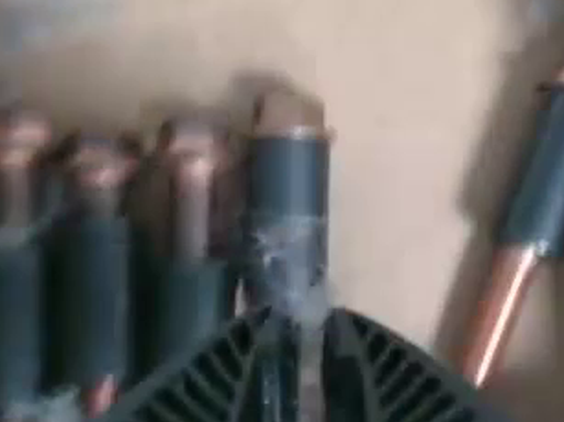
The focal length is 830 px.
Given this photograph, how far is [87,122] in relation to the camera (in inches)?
7.97

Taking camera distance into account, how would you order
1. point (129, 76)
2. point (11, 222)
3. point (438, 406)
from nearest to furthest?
point (438, 406) → point (11, 222) → point (129, 76)

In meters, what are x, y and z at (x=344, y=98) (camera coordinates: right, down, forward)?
(0.015, -0.027, 0.199)

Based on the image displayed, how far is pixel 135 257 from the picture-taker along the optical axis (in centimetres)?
18.5

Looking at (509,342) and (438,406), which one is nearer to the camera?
(438,406)

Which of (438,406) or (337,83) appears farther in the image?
(337,83)

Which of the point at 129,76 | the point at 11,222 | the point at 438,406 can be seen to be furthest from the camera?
the point at 129,76

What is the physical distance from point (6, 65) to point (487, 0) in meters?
0.118

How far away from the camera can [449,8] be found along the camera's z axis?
0.653 feet

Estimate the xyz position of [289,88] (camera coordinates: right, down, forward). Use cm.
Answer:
(0.2, -3.0, 20.0)

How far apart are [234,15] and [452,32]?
0.054 m

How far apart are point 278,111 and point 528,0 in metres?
0.070

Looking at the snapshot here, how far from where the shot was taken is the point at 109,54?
0.671 ft

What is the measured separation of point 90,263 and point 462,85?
9.5 cm

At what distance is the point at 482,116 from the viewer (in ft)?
0.641

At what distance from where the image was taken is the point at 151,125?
0.660 ft

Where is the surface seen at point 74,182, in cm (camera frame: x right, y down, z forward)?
(-4.5, -0.6, 18.8)

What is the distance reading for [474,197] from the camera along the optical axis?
0.194 meters

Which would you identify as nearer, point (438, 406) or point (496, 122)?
point (438, 406)

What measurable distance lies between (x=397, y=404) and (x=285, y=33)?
11.9cm

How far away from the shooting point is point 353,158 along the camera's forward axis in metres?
0.197

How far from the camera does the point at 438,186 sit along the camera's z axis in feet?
0.639
